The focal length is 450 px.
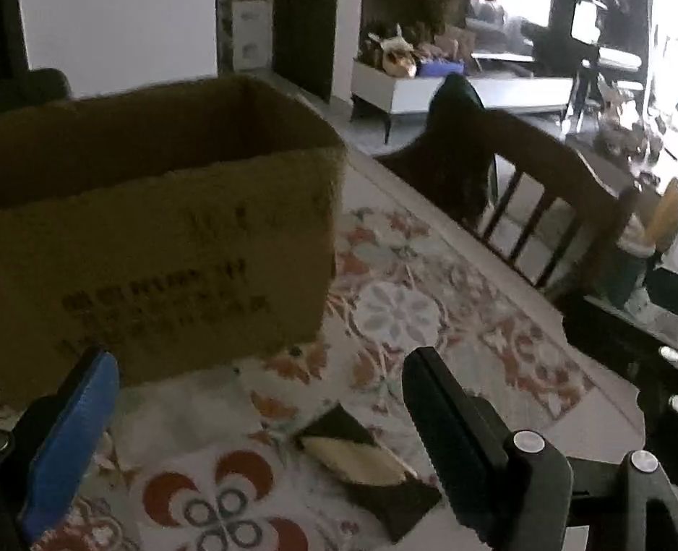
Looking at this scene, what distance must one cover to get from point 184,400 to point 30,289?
12.4 centimetres

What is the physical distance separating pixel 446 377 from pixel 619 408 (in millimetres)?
294

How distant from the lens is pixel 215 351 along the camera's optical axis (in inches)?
10.95

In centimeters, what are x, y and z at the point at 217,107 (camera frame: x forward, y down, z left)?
(31.3, -12.8, 9.0)

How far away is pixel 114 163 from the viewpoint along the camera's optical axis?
295mm

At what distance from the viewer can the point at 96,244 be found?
18.4 cm

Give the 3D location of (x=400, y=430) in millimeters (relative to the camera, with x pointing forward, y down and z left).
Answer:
(272, 99, -41)

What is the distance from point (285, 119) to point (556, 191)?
40.1 cm

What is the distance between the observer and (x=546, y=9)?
2.79 metres

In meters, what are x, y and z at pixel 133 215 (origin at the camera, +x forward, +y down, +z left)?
(0.185, -0.026, 0.093)

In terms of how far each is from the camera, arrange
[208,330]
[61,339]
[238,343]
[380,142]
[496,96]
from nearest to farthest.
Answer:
[61,339] < [208,330] < [238,343] < [380,142] < [496,96]

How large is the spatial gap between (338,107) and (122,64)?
1766mm

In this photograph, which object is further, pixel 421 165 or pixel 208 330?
pixel 421 165

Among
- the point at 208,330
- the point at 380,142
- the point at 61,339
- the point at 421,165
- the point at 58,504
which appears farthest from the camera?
the point at 380,142

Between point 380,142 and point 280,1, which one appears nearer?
point 380,142

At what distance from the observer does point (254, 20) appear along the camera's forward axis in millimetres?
3000

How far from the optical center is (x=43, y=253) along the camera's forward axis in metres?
0.17

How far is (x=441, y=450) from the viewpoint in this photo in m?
0.09

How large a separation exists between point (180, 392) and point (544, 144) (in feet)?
1.71

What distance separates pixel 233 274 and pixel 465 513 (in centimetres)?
18.9

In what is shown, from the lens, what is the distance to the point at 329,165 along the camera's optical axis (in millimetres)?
225

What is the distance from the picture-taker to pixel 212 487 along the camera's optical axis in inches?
8.86
